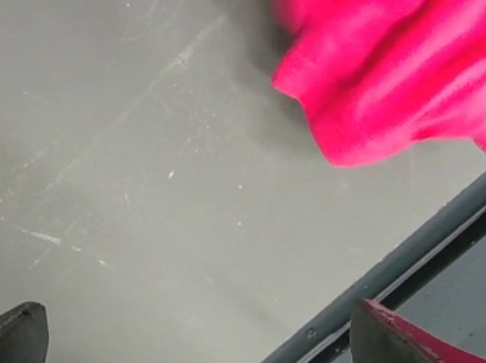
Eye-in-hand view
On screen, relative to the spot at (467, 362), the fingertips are higher.
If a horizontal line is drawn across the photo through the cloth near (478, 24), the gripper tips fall below it.
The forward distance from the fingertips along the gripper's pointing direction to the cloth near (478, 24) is 0.130 meters.
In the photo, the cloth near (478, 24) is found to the right of the gripper.
